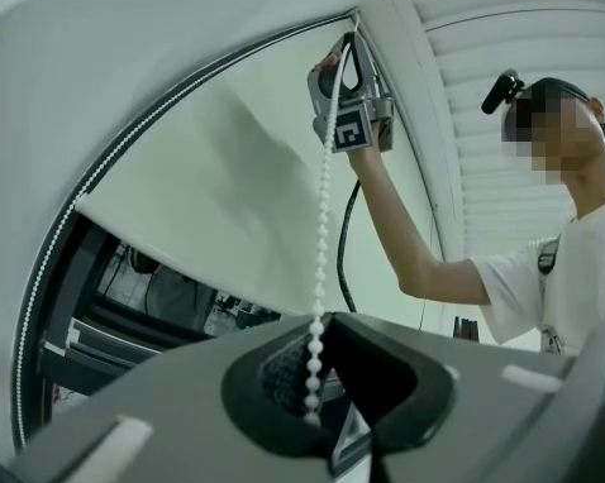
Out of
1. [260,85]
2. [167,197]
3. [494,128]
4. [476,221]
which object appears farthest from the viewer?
[476,221]

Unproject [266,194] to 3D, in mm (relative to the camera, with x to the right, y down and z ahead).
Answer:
(-62, -80, 319)

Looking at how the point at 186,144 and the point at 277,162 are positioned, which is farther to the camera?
the point at 277,162

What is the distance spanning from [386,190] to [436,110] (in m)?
1.170

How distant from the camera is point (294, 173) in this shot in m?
0.359

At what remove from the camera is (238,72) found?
0.261 meters

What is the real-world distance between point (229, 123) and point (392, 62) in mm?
1073

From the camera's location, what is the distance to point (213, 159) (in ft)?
0.828

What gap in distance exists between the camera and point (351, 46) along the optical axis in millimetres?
185

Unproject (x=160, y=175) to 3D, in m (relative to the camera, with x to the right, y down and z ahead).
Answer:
(-0.177, -0.076, 0.204)

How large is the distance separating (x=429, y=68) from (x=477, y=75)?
0.367 meters

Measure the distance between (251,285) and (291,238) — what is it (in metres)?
0.111

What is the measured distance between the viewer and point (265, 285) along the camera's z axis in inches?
12.43

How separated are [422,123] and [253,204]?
49.92 inches

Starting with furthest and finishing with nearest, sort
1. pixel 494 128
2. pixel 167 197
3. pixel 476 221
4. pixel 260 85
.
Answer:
pixel 476 221
pixel 494 128
pixel 260 85
pixel 167 197

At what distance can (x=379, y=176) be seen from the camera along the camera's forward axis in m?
0.265

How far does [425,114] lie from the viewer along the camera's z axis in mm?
885

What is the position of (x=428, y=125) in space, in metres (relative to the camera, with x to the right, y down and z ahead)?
(0.807, -0.755, 0.940)

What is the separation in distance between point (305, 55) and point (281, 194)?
0.405m

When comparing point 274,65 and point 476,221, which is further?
point 476,221

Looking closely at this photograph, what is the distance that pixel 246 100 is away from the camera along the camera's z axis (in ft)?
0.912

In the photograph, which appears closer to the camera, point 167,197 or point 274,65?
point 167,197

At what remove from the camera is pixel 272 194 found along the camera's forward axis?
327 mm
